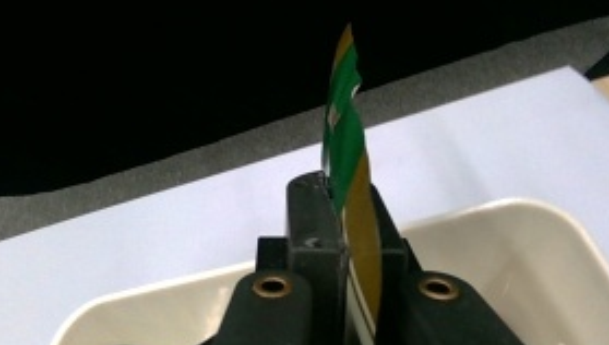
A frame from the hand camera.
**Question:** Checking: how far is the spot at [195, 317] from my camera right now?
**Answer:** Approximately 0.238 meters.

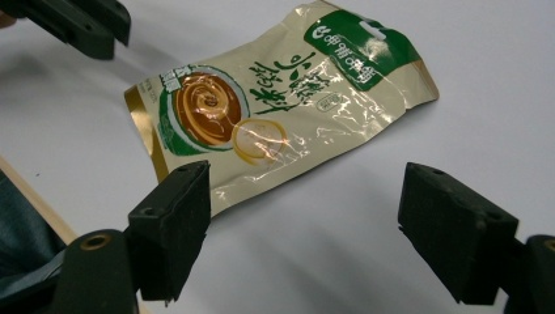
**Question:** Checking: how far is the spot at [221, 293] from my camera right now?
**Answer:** Approximately 0.127 meters.

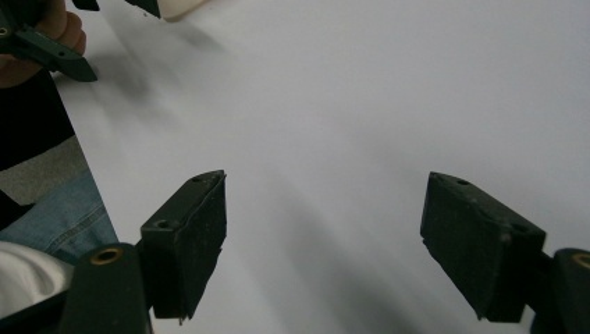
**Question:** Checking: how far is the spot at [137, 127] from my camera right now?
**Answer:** Approximately 0.237 meters.

